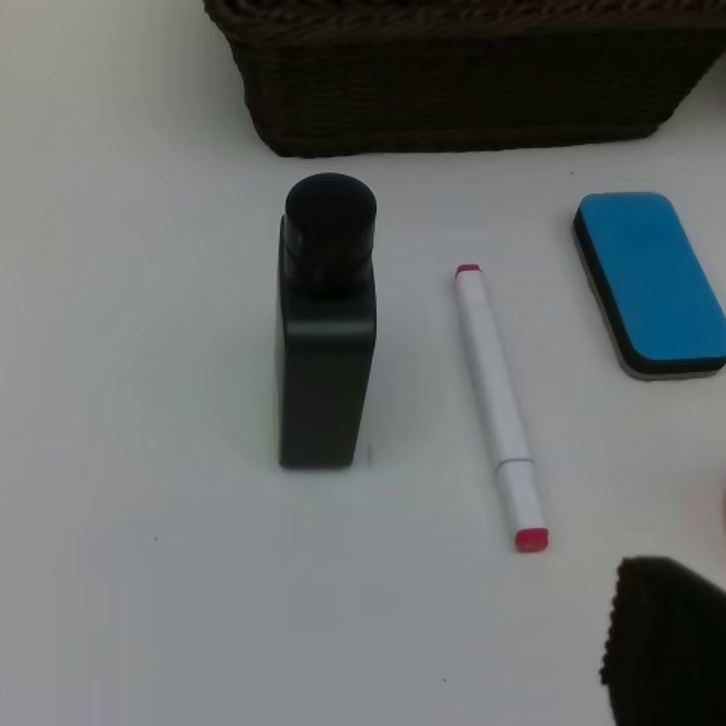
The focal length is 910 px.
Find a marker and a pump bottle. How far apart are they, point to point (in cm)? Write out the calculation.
Marker: pixel (495, 406), depth ≈ 42.1 cm
Pump bottle: pixel (325, 345), depth ≈ 33.3 cm
Difference in the image plane ≈ 8.6 cm
Depth difference = 42.1 − 33.3 = 8.8 cm
Total distance = √(difference in the image plane² + depth difference²) = √(8.6² + 8.8²) = 12.3 cm
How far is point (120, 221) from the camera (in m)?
0.50
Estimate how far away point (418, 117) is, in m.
0.51
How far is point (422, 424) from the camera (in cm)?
43.0
